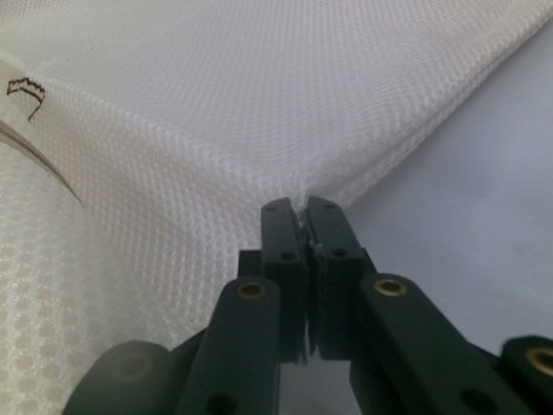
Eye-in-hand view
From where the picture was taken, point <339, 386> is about 5 inches away.
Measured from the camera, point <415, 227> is 6 inches away.
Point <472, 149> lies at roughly 6 inches from the camera.
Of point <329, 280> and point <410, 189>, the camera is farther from point <410, 189>.
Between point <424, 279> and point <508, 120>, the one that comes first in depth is point <424, 279>.
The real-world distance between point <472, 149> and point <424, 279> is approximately 3 inches.
